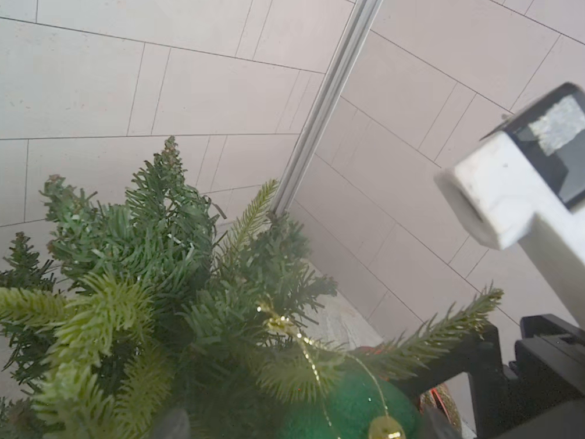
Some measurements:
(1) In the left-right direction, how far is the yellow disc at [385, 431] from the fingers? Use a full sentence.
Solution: I need to move sideways to line up with the yellow disc at [385, 431], and the move is 2.4cm right.
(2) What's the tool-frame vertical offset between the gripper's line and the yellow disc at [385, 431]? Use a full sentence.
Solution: Aligning the fingers with the yellow disc at [385, 431], as seen in the wrist camera, takes a vertical move of 2.7cm down.
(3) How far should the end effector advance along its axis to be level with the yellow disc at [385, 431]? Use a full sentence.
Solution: Only counting the approach direction, the yellow disc at [385, 431] is forward of the fingertip plane by 1.4cm.
